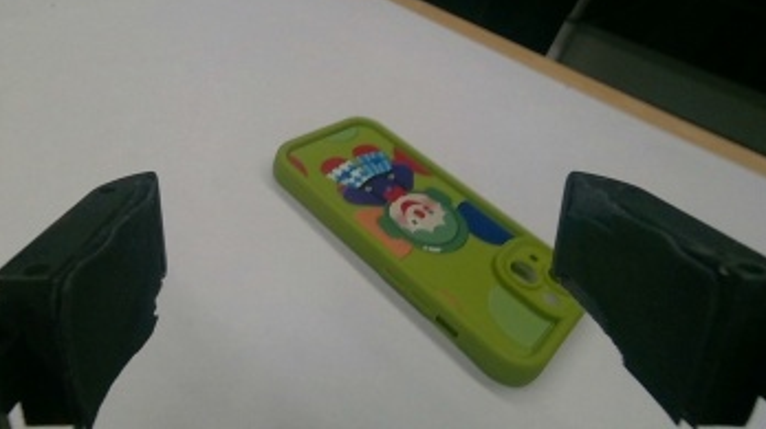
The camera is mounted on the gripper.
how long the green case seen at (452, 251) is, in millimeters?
approx. 145 mm
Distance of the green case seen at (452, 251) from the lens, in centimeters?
approx. 20.8 cm
